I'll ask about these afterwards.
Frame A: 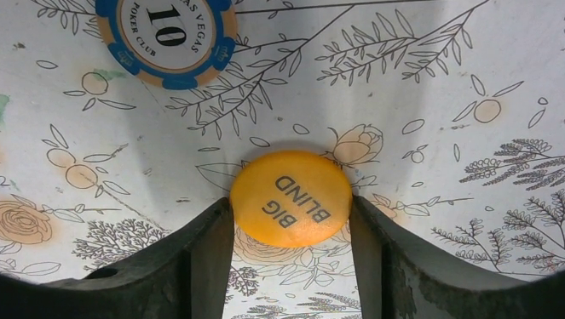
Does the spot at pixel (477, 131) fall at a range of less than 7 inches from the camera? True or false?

true

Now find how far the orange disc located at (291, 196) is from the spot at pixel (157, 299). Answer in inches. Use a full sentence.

The distance of the spot at pixel (157, 299) from the orange disc located at (291, 196) is about 3.1 inches.

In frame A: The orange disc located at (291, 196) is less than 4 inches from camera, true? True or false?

false

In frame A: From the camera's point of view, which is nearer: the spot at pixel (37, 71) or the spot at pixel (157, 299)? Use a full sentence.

Of the spot at pixel (37, 71) and the spot at pixel (157, 299), the lower depth value goes to the spot at pixel (157, 299).

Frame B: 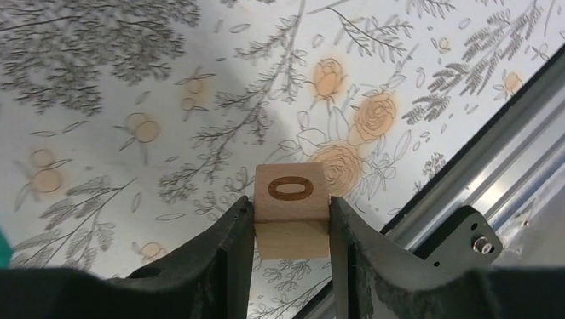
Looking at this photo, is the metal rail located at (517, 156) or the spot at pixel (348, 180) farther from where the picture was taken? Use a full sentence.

Between the metal rail located at (517, 156) and the spot at pixel (348, 180), the one lying at greater depth is the metal rail located at (517, 156).

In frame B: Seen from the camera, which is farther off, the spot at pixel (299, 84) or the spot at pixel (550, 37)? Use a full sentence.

Comparing how far the spot at pixel (299, 84) and the spot at pixel (550, 37) are from the camera, the farther is the spot at pixel (550, 37).

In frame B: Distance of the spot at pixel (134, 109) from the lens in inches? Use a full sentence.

The spot at pixel (134, 109) appears at a camera distance of 6.5 inches.

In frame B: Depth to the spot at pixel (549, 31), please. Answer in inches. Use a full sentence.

Relative to the camera, the spot at pixel (549, 31) sits at a depth of 9.0 inches.

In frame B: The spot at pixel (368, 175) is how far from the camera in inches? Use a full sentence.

The distance from the camera to the spot at pixel (368, 175) is 8.9 inches.

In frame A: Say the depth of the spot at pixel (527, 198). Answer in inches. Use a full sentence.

The spot at pixel (527, 198) has a depth from the camera of 5.8 inches.

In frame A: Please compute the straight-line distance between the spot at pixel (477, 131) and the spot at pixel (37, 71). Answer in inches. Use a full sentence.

distance from the spot at pixel (477, 131) to the spot at pixel (37, 71) is roughly 5.9 inches

